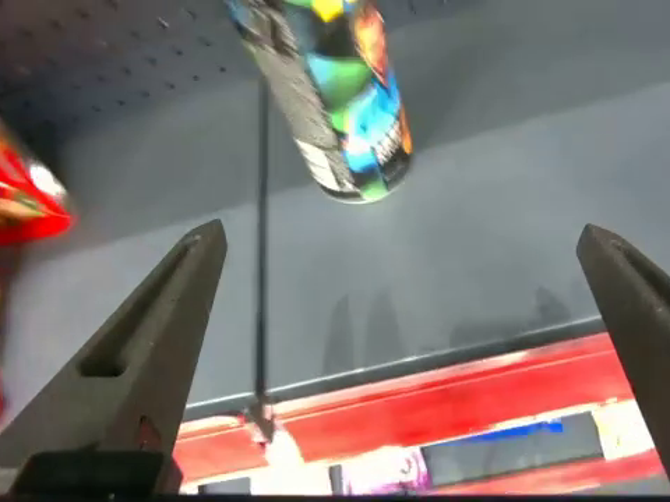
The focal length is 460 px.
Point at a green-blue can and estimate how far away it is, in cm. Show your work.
Pixel: (337, 96)
Endpoints: (281, 110), (389, 54)
Size in pixels = √((389 - 281)² + (110 - 54)²) = 122 px
True size ≈ 6.2 cm
Depth = focal length · true size / size in pixels = 460 · 6.2 / 122 = 23.4 cm
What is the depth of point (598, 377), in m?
0.207
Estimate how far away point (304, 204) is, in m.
0.293
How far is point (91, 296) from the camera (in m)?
0.300
